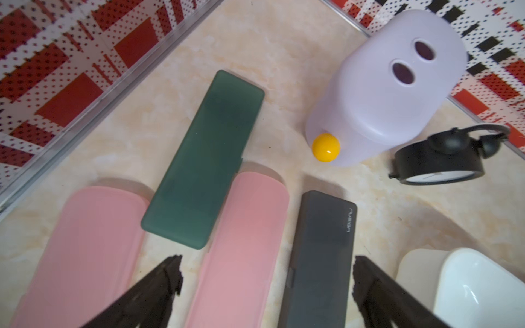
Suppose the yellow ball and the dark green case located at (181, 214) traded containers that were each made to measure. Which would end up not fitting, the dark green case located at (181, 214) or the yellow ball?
the dark green case
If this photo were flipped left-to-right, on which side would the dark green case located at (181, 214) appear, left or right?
right
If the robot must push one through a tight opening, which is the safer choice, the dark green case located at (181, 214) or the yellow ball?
the yellow ball
